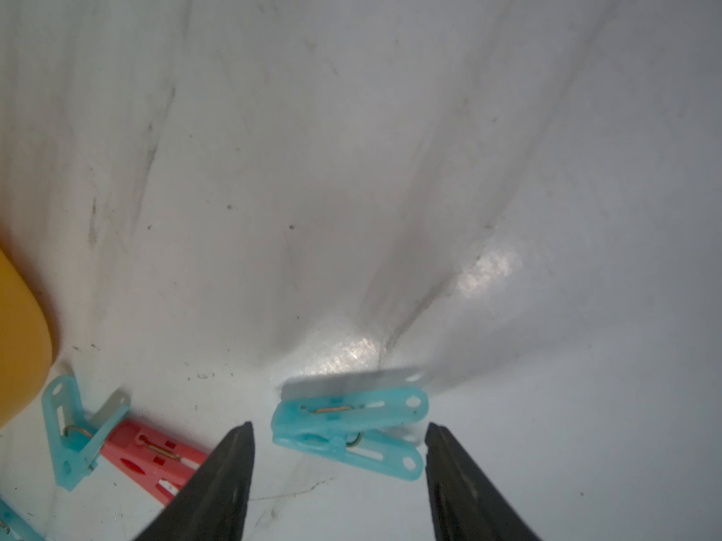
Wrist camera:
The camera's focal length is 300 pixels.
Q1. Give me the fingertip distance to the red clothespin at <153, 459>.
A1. Around 8.7 cm to the red clothespin at <153, 459>.

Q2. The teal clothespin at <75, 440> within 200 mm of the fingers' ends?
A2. yes

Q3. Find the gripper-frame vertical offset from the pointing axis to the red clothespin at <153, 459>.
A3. It's 3.4 cm down.

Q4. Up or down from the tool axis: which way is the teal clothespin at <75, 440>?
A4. Move down.

